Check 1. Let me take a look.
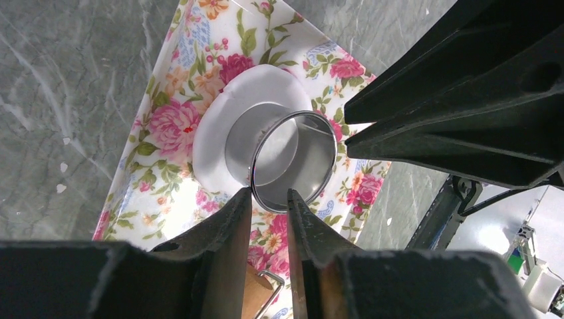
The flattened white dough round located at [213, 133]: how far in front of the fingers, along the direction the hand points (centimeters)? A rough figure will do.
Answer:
~3 cm.
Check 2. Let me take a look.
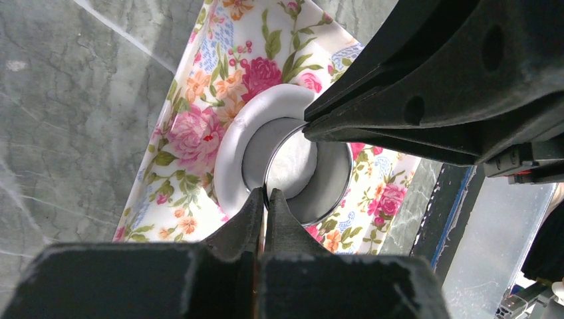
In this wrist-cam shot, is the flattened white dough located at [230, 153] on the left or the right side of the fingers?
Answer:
Left.
